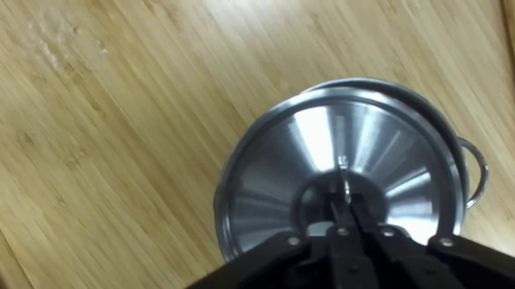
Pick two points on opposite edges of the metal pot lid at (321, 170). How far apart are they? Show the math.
Physical size ~ 10.8 cm
Opposite edges: (219, 179), (452, 159)
Size in the image = sqrt((452 - 219)**2 + (179 - 159)**2) = 234 px
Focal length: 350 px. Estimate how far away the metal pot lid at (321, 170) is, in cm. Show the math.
Depth = focal length * physical size / size in the image = 350 * 10.8 / 234 = 16.2 cm
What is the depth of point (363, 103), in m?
0.162
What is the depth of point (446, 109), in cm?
23.6
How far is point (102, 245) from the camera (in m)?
0.243
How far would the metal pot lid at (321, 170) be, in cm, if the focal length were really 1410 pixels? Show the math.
Depth = focal length * physical size / size in the image = 1410 * 10.8 / 234 = 65.1 cm
